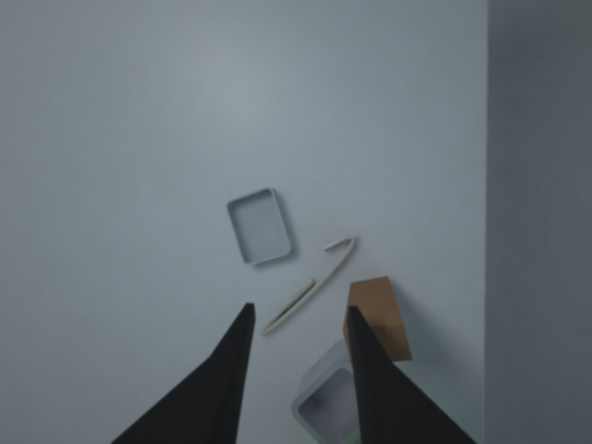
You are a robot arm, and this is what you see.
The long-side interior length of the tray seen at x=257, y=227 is 6.5 cm.
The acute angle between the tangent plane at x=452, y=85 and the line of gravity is 90 deg.
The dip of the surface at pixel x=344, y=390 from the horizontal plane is 0 deg.
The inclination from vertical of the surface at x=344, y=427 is 0 deg.
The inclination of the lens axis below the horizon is 75 deg.
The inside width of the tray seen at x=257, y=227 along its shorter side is 5.0 cm.
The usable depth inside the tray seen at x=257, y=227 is 0.9 cm.
